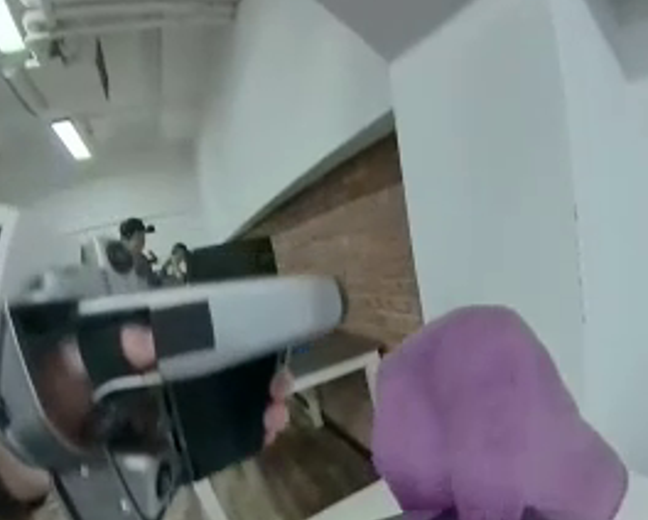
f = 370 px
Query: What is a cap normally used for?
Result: Covering the head and shading the eyes
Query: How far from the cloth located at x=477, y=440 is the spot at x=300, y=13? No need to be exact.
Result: around 163 centimeters
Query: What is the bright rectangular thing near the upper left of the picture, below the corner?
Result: A ceiling light
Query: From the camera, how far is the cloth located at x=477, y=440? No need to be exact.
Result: around 9 centimeters
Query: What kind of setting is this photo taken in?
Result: It is an indoor room with white walls and a brick section.
